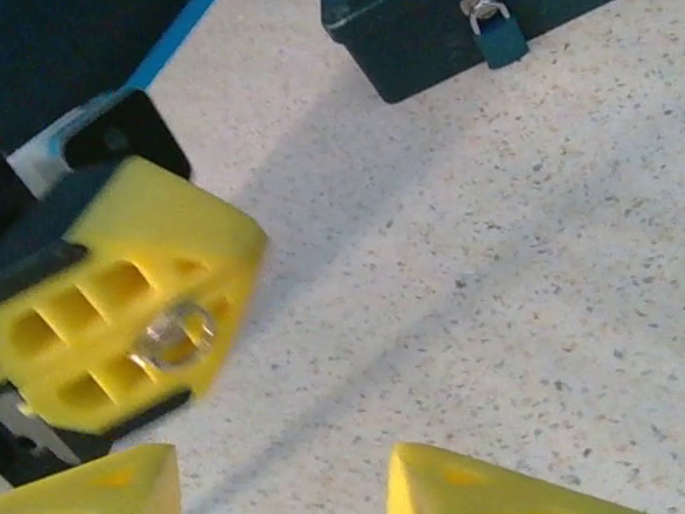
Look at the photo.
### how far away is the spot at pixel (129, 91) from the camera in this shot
21.8 centimetres.

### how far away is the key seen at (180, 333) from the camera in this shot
14.2 centimetres.

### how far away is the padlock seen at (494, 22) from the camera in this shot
37.6 centimetres.

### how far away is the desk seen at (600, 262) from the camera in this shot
30.0 centimetres.

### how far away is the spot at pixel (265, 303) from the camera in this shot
39.9 centimetres.

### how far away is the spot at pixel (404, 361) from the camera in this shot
32.7 centimetres.

